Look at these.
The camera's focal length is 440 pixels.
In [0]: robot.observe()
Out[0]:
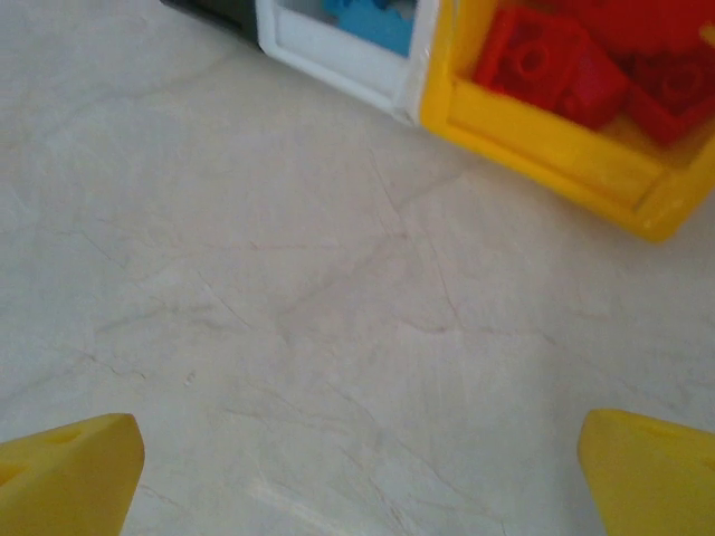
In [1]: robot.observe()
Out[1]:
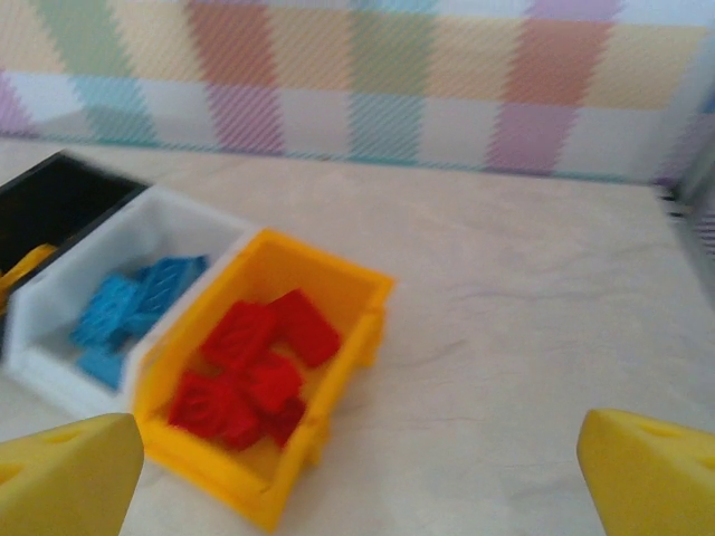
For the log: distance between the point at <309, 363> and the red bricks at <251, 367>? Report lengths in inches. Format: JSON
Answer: {"answer_in": 2.1}
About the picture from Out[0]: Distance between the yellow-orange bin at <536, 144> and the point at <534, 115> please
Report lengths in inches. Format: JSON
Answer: {"answer_in": 0.5}
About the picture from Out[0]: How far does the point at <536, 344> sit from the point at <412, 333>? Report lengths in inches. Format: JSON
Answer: {"answer_in": 2.4}
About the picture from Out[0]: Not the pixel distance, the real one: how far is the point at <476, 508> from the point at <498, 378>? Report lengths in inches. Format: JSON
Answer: {"answer_in": 2.3}
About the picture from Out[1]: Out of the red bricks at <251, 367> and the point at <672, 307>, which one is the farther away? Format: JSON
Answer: {"answer": "point at <672, 307>"}
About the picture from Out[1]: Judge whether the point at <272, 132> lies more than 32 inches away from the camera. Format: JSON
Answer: {"answer": false}
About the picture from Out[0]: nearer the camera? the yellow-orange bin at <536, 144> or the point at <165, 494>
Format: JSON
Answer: {"answer": "yellow-orange bin at <536, 144>"}
